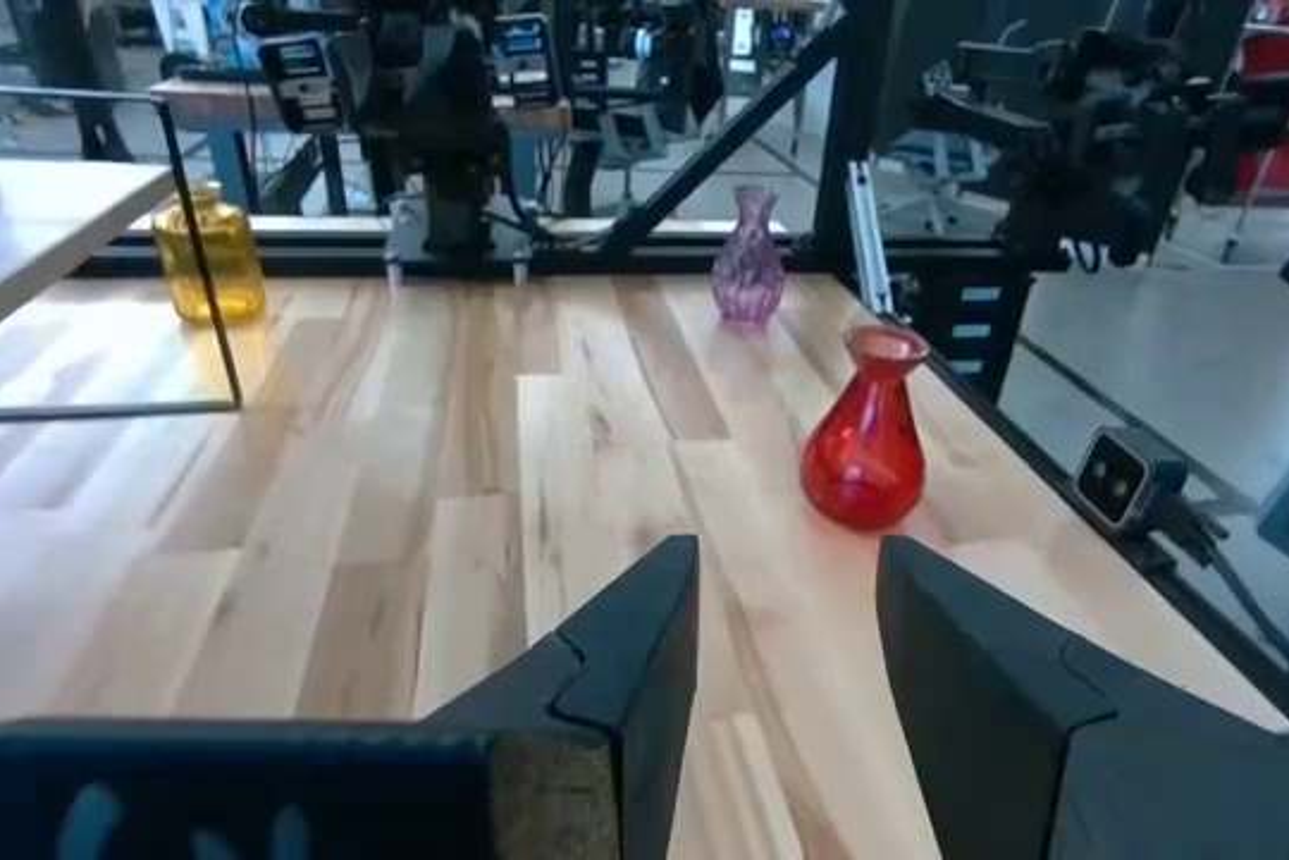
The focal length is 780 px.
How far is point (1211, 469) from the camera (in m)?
2.324
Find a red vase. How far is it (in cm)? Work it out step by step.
Pixel: (867, 431)
Opposite edges: (861, 531), (865, 326)
Apparent size = sqrt((865 - 861)^2 + (531 - 326)^2) = 205 px
True size: about 10.9 cm
Depth = focal length * true size / apparent size = 780 * 10.9 / 205 = 41.5 cm
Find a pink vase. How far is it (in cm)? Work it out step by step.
Pixel: (748, 259)
Opposite edges: (748, 187), (748, 328)
Apparent size = 328 - 187 = 141 px
True size: about 11.3 cm
Depth = focal length * true size / apparent size = 780 * 11.3 / 141 = 62.5 cm
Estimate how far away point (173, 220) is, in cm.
54.2
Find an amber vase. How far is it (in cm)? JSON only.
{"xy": [239, 275], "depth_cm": 58.0}
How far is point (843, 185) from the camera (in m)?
0.756
